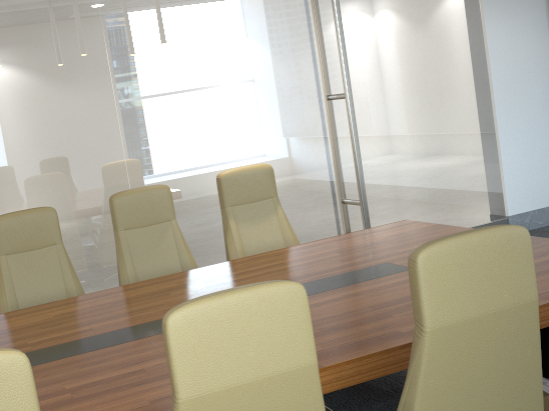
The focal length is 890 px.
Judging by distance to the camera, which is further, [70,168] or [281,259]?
[70,168]

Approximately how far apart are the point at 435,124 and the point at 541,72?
4.71 ft

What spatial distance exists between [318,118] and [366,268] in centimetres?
379

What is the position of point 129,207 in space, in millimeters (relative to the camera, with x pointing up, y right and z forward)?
(-13, -967, 5878)

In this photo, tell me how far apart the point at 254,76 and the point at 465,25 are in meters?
2.42

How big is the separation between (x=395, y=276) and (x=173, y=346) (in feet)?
7.73

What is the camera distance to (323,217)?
854cm

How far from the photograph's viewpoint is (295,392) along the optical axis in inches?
102

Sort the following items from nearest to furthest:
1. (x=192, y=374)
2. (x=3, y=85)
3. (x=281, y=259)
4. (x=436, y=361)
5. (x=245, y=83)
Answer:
(x=192, y=374) < (x=436, y=361) < (x=281, y=259) < (x=3, y=85) < (x=245, y=83)

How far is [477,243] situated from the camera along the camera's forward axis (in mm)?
2808

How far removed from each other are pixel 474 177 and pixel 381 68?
1558 mm

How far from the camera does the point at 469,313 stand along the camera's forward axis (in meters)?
2.81

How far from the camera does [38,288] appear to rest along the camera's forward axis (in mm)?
5581

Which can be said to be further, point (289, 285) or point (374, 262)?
point (374, 262)

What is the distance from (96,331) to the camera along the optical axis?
431 cm

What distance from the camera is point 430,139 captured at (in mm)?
9055

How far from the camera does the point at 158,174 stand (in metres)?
7.81

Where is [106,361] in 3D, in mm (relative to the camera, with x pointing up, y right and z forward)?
(-671, -720, 3778)

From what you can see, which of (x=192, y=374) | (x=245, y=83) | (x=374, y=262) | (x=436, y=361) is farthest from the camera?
(x=245, y=83)

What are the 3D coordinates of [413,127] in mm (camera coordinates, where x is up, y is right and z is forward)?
(778, 1371, 8956)

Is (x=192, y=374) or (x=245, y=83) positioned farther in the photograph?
(x=245, y=83)

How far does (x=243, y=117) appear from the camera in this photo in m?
8.13

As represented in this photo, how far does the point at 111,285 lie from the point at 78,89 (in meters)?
1.72
